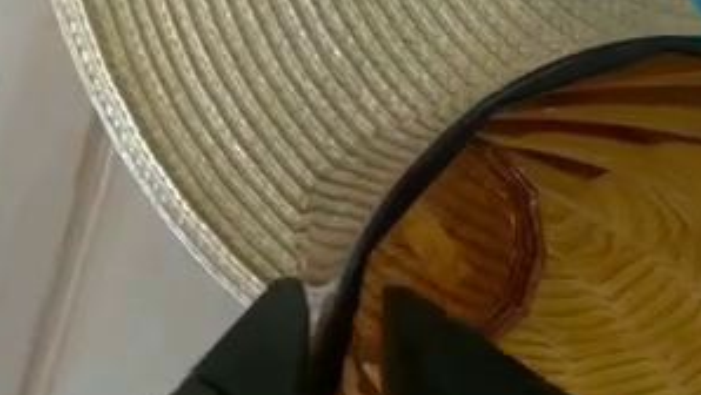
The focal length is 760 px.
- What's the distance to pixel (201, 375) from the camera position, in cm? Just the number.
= 7.6
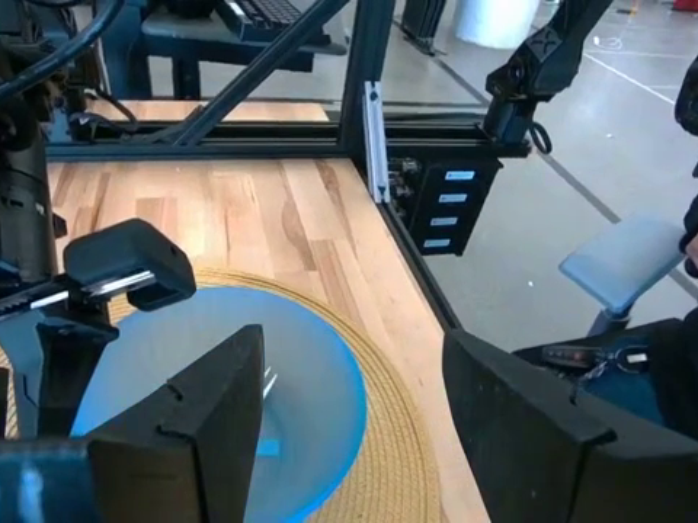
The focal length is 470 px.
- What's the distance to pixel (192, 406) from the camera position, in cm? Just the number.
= 6.6
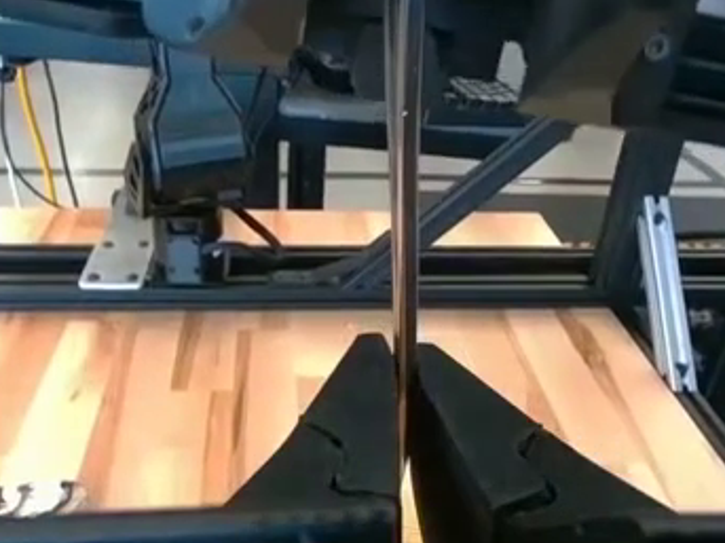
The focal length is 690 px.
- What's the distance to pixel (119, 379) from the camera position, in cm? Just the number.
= 47.1
